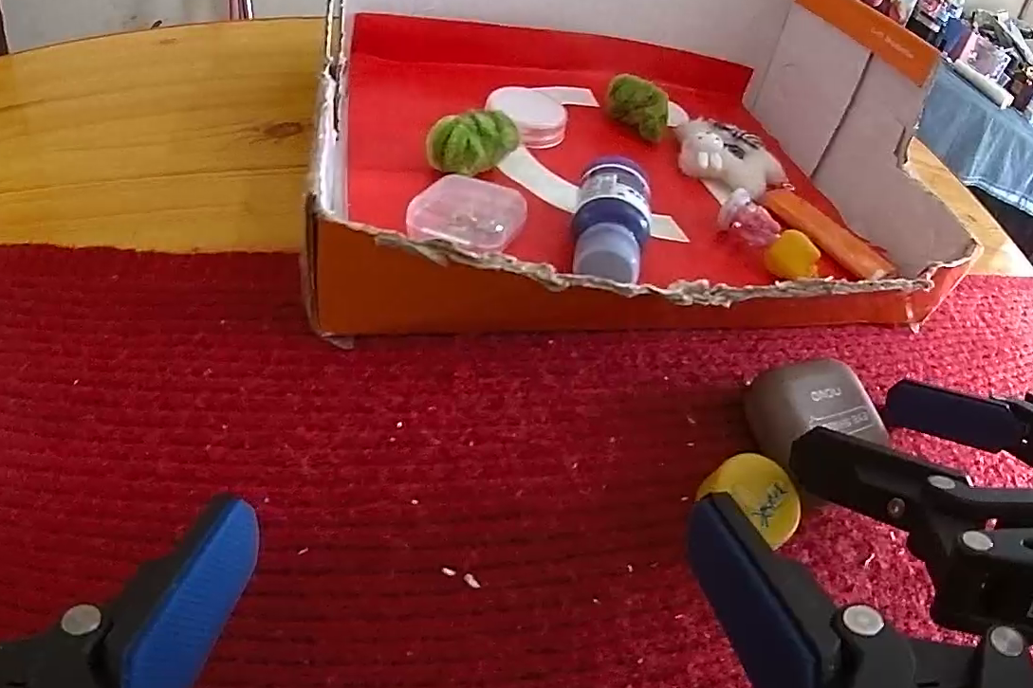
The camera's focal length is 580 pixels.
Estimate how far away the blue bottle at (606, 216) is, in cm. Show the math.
Physical size ≈ 2.5 cm
Endpoints: (575, 210), (650, 225)
Size in pixels = sqrt((650 - 575)^2 + (225 - 210)^2) = 76 px
Distance from the camera = focal length * physical size / size in pixels = 580 * 2.5 / 76 = 19.1 cm
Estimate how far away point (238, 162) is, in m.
0.227
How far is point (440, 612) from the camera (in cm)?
12.3
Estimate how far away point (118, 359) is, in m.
0.149
